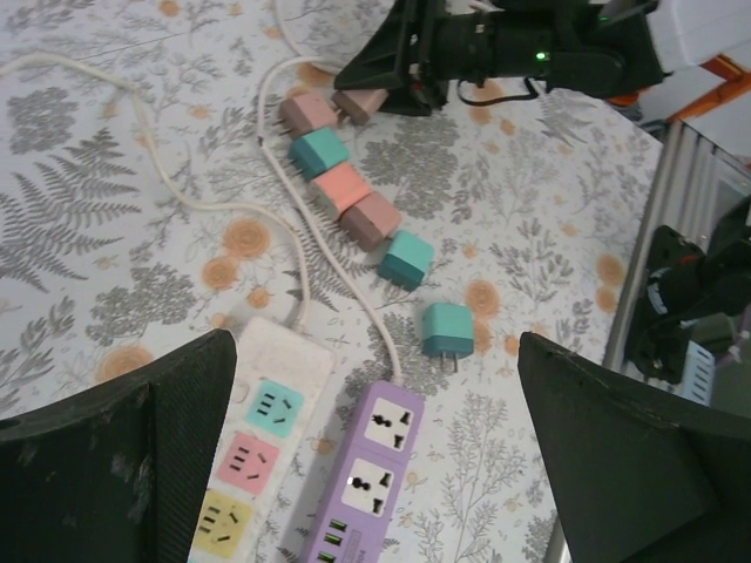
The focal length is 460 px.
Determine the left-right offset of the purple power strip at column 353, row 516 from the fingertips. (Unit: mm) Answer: 14 mm to the left.
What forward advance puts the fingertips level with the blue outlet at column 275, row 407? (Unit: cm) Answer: Approximately 6.8 cm.
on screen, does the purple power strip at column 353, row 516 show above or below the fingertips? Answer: Below.
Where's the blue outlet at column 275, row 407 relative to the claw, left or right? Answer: Left.
